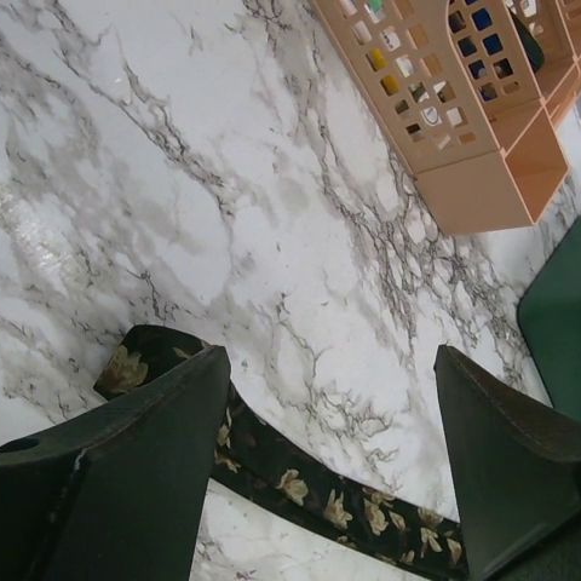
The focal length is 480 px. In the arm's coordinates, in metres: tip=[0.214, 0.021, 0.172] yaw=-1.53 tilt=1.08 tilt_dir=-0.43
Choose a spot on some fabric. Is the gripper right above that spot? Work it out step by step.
Fabric: at (259, 462)
Going straight down, the gripper lands at: (180, 338)
Offset right in the image ≈ 0.059 m
Offset up in the image ≈ -0.082 m
Image right, in the arm's axes = (cos(yaw), sin(yaw)) = (cos(-1.53), sin(-1.53)) = (0.041, -0.999)
Image up, in the arm's axes = (-sin(yaw), cos(yaw)) = (0.999, 0.041)
Move = offset right × image right + offset up × image up = 0.059 × (0.041, -0.999) + (-0.082) × (0.999, 0.041) = (-0.079, -0.062) m
Target = tip + move = (0.214, 0.021) + (-0.079, -0.062) = (0.135, -0.041) m
Length of the move = √((-0.079)² + (-0.062)²) = 0.100 m
Lined up (within 0.02 m)? 0.100 ≥ 0.02, so no
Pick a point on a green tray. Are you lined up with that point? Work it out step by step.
Green tray: at (580, 326)
Going straight down, the gripper lands at: (180, 338)
Offset right in the image ≈ 0.366 m
Offset up in the image ≈ -0.002 m
Image right, in the arm's axes = (cos(yaw), sin(yaw)) = (cos(-1.53), sin(-1.53)) = (0.041, -0.999)
Image up, in the arm's axes = (-sin(yaw), cos(yaw)) = (0.999, 0.041)
Move = offset right × image right + offset up × image up = 0.366 × (0.041, -0.999) + (-0.002) × (0.999, 0.041) = (0.013, -0.366) m
Target = tip + move = (0.214, 0.021) + (0.013, -0.366) = (0.227, -0.345) m
Length of the move = √(0.013² + (-0.366)²) = 0.366 m
Lined up (within 0.02 m)? 0.366 ≥ 0.02, so no
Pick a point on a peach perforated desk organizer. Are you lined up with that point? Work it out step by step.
Peach perforated desk organizer: at (461, 105)
Going straight down, the gripper lands at: (180, 338)
Offset right in the image ≈ 0.180 m
Offset up in the image ≈ 0.158 m
Image right, in the arm's axes = (cos(yaw), sin(yaw)) = (cos(-1.53), sin(-1.53)) = (0.041, -0.999)
Image up, in the arm's axes = (-sin(yaw), cos(yaw)) = (0.999, 0.041)
Move = offset right × image right + offset up × image up = 0.180 × (0.041, -0.999) + 0.158 × (0.999, 0.041) = (0.165, -0.173) m
Target = tip + move = (0.214, 0.021) + (0.165, -0.173) = (0.379, -0.152) m
Length of the move = √(0.165² + (-0.173)²) = 0.239 m
Lined up (within 0.02 m)? 0.239 ≥ 0.02, so no
